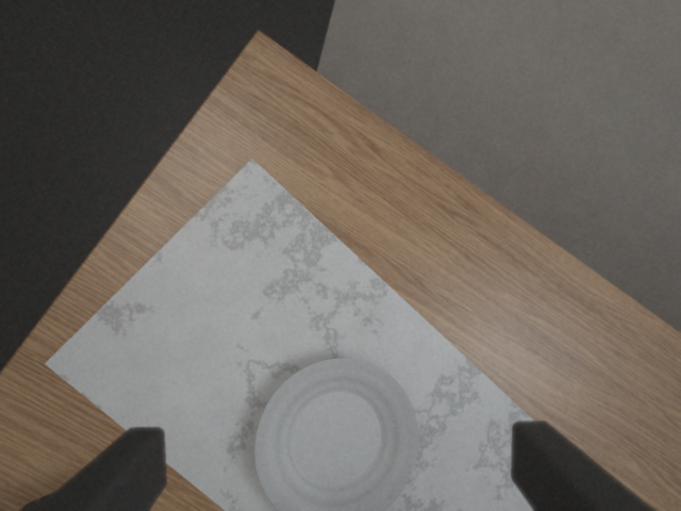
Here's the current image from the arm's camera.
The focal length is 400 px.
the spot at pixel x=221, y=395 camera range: 35 centimeters.
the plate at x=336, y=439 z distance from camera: 36 centimeters.
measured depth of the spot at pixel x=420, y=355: 38 centimeters.
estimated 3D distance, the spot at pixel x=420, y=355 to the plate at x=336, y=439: 11 centimeters.
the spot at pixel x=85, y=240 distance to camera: 112 centimeters.
